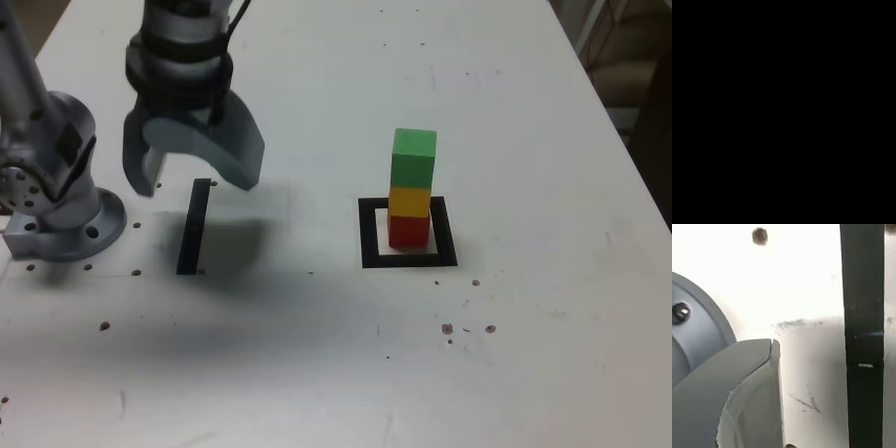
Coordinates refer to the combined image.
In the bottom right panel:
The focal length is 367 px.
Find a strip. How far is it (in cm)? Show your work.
Location: (862, 331)
Edge pixels: (844, 332), (883, 332)
Span in pixels = 883 - 844 = 39 px
Real span ≈ 2.0 cm
Distance = focal length * real span / span in pixels = 367 * 2.0 / 39 = 18.8 cm
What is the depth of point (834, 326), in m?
0.195
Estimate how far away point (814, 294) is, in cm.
19.0
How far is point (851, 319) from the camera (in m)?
0.190
